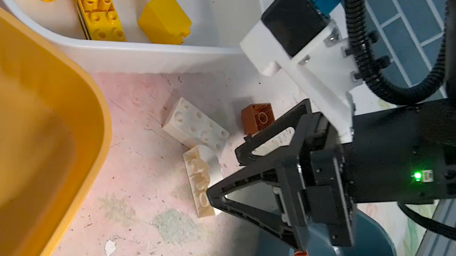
gripper aperture needed for the small white brick @ x=190, y=127? -> Around 1.4 inches
The small white brick @ x=190, y=127 — depth? -> Around 11.9 inches
So how long's the small white brick @ x=190, y=127? -> Around 2.6 inches
